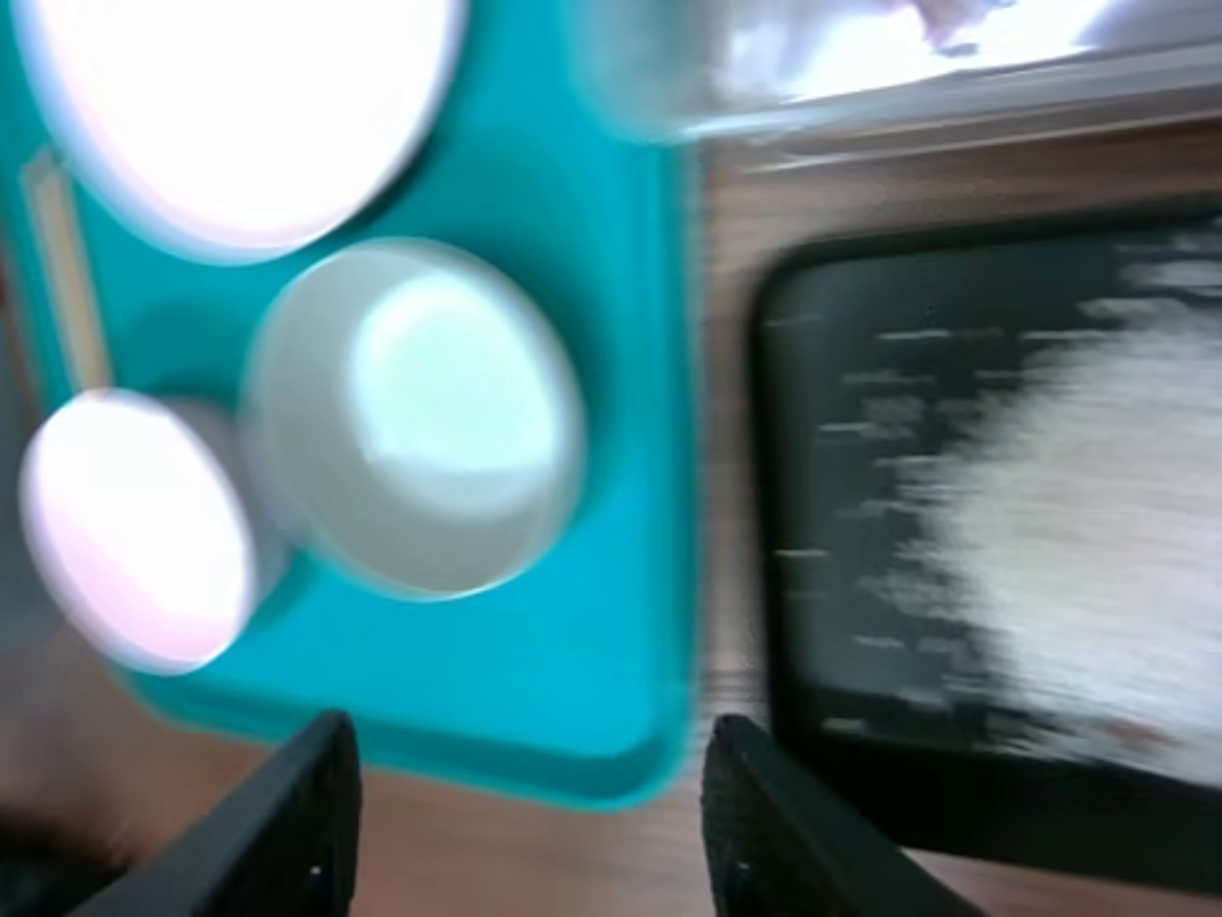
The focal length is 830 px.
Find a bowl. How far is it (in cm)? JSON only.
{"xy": [413, 411], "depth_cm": 31.9}
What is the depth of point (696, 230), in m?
0.265
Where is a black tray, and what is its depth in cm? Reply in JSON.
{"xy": [887, 722], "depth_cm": 28.7}
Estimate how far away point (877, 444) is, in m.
0.262
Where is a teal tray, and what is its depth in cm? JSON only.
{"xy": [515, 689], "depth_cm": 34.6}
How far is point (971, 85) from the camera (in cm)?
22.1
